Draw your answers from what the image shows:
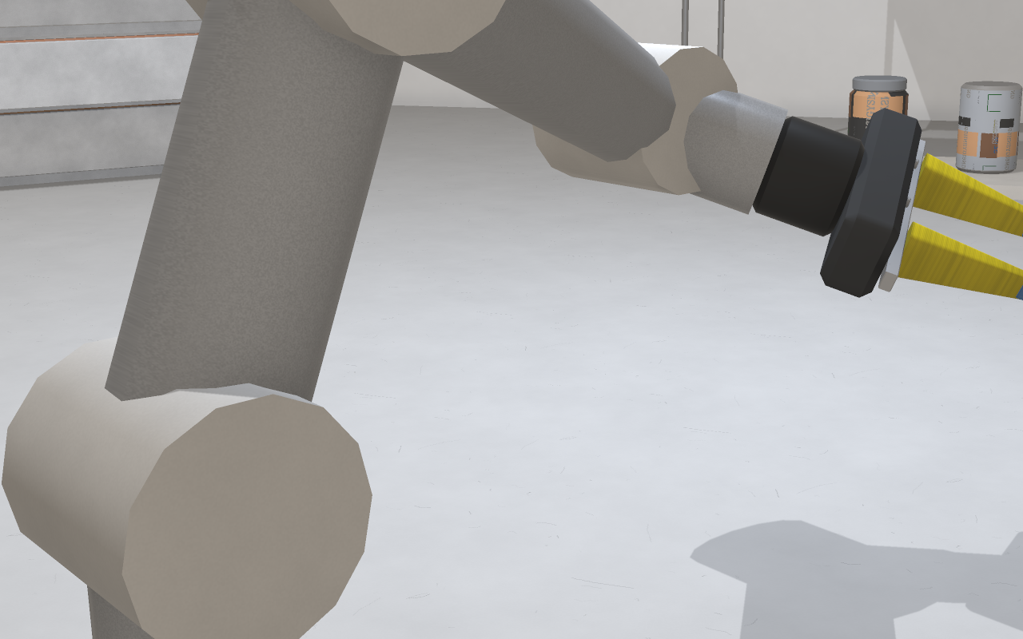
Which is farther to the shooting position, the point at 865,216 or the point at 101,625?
the point at 865,216

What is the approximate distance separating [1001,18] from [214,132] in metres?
2.237

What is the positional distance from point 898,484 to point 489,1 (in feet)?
1.772

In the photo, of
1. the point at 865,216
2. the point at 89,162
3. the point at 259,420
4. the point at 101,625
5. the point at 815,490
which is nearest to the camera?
the point at 259,420

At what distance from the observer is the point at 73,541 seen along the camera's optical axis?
35.3 cm

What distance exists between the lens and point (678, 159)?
2.203ft

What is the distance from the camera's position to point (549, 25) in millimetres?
475

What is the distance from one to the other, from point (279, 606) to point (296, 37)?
0.145m

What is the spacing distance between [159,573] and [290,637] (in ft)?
0.148

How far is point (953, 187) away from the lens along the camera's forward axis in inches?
27.28

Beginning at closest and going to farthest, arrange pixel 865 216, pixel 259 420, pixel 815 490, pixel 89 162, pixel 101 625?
pixel 259 420
pixel 101 625
pixel 865 216
pixel 815 490
pixel 89 162

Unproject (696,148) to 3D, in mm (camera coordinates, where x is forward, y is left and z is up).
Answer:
(671, -88, 81)

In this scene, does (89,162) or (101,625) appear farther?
(89,162)

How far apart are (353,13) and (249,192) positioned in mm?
52

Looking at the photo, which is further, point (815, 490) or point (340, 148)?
point (815, 490)

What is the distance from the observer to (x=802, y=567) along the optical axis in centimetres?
71.5

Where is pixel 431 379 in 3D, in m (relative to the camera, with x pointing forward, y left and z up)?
(1.030, 0.058, -0.044)

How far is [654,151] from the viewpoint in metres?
0.660

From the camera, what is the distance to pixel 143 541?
1.091 ft

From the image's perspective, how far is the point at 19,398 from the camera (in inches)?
39.38

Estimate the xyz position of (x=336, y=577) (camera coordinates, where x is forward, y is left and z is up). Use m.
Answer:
(0.372, 0.046, -0.068)

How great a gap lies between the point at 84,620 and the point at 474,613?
18.6cm

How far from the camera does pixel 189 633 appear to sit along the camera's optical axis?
0.346 metres
